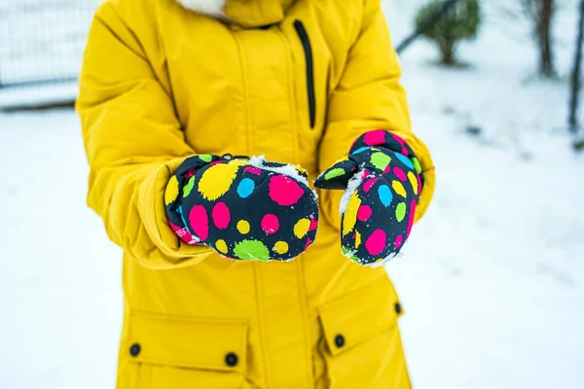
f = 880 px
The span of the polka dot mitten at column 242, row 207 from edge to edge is 4.9 inches.
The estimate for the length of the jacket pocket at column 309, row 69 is 6.3 inches.
